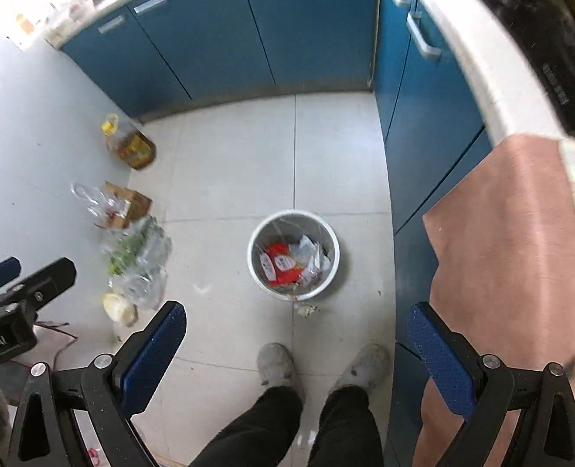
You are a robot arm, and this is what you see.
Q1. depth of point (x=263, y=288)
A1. 70.6 centimeters

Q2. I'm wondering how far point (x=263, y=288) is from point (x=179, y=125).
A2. 101.3 centimeters

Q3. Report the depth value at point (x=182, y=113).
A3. 125.2 centimeters

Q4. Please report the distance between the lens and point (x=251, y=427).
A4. 51.6 centimeters

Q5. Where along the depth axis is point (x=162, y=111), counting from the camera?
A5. 119.1 centimeters

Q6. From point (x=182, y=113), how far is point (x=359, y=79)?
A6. 90.9 centimeters

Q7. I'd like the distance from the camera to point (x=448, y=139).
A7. 34.7 centimeters

